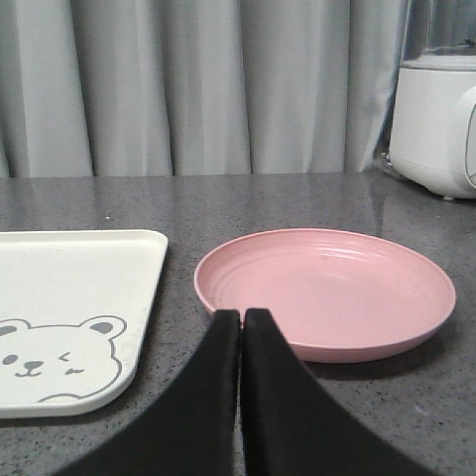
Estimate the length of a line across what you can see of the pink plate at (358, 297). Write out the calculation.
Physical span ≈ 18.7 cm
Edges: (194, 286), (455, 305)
Span in pixels = √((455 − 194)² + (305 − 286)²) = 262 px
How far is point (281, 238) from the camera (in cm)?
47.5
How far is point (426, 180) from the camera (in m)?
0.653
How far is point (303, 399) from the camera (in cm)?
7.8
